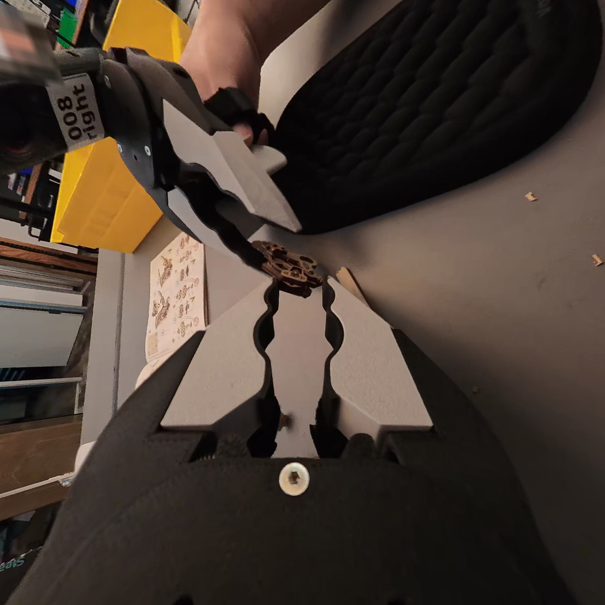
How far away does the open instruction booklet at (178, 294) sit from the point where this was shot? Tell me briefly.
31.1cm.

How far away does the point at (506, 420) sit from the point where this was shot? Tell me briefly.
10.8cm.

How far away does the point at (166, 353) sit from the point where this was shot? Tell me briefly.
30.6cm.

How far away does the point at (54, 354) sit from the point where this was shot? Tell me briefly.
354.5cm.

